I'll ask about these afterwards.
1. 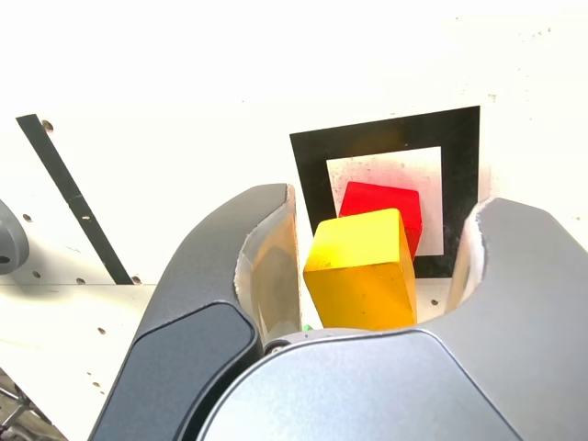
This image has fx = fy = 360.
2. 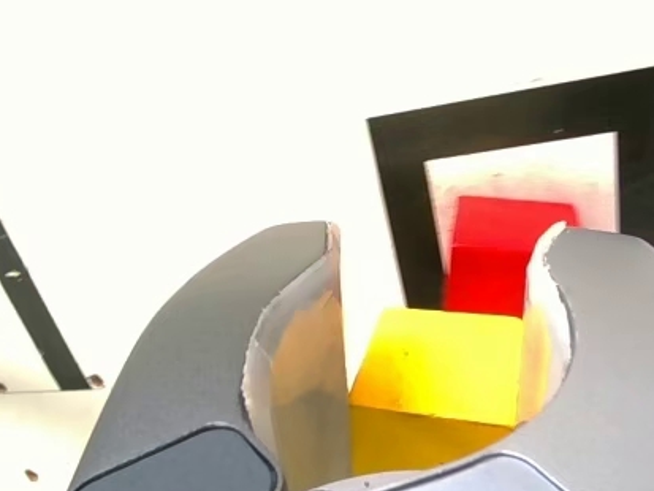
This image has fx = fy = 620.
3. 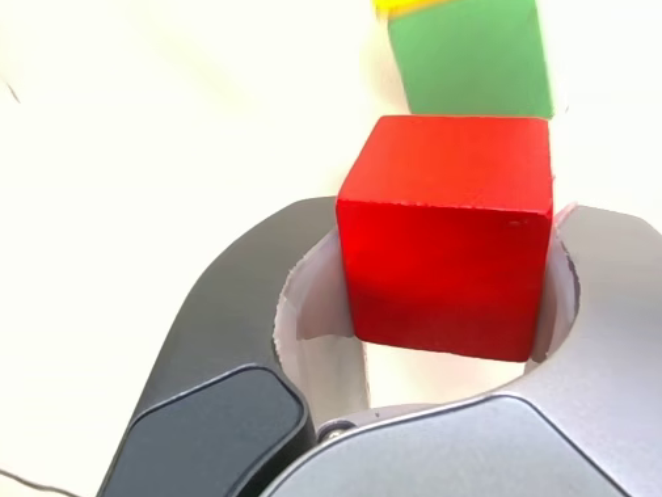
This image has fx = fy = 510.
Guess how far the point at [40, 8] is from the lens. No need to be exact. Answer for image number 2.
23 cm.
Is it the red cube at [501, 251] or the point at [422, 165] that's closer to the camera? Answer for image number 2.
The red cube at [501, 251].
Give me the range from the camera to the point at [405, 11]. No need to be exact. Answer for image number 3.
13 cm.
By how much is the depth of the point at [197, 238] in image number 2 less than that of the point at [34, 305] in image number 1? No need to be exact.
11 cm.
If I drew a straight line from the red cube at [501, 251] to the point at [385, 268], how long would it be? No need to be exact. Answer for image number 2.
6 cm.
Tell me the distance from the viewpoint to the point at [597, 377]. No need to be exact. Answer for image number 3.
6 cm.
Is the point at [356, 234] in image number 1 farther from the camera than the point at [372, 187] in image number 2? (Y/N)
N.
